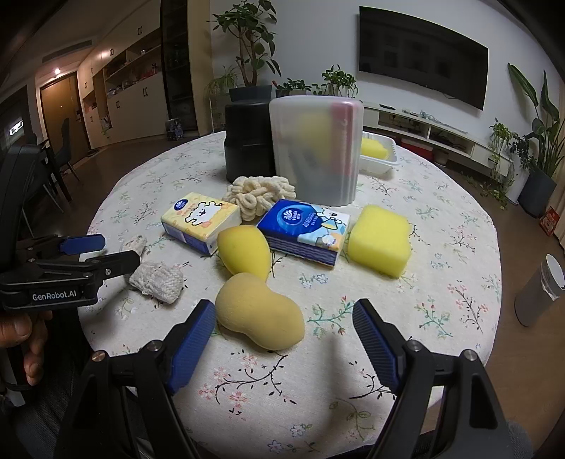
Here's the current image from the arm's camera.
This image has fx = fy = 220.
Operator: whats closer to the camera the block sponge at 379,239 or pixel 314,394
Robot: pixel 314,394
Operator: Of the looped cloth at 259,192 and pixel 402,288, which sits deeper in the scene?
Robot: looped cloth at 259,192
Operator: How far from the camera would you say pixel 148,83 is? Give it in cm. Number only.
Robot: 183.5
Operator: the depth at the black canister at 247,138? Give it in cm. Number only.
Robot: 24.4
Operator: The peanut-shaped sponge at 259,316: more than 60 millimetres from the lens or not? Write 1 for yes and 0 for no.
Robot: 1
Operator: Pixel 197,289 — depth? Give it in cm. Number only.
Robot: 16.6
